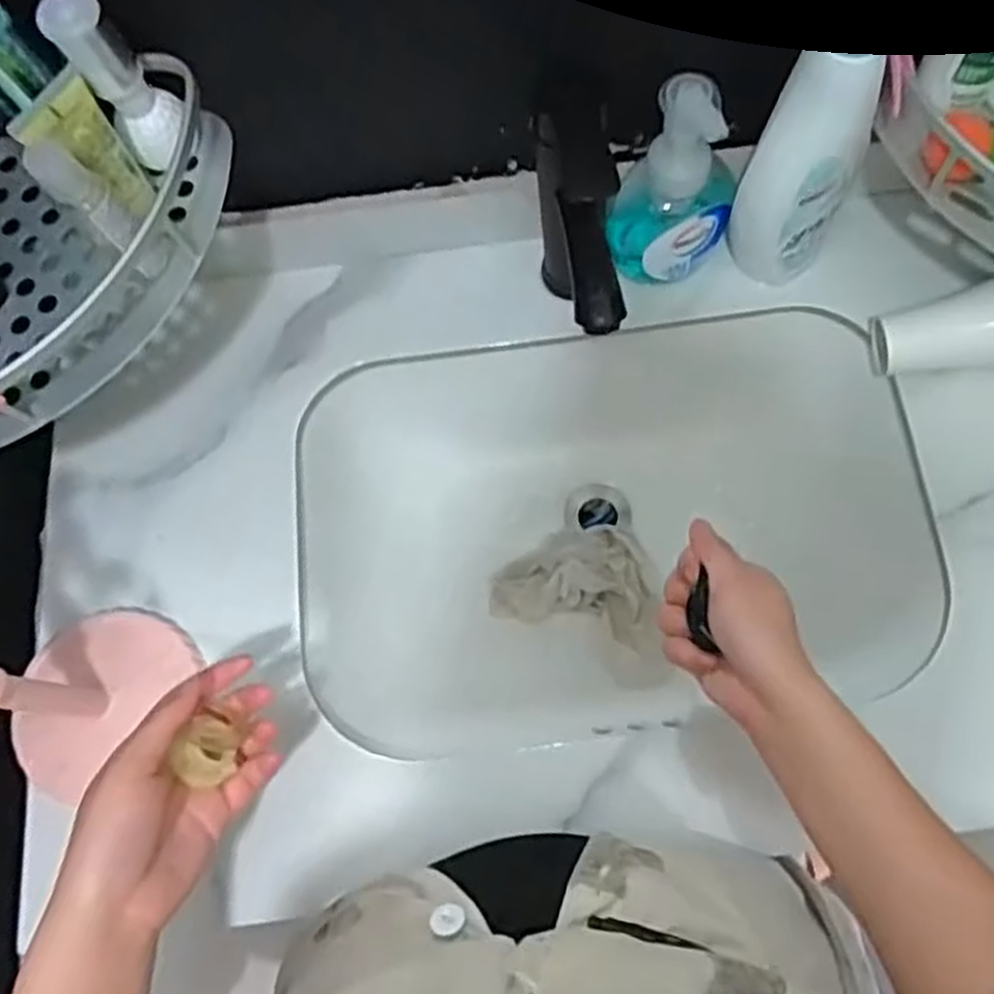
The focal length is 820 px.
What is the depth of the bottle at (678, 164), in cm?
55.0
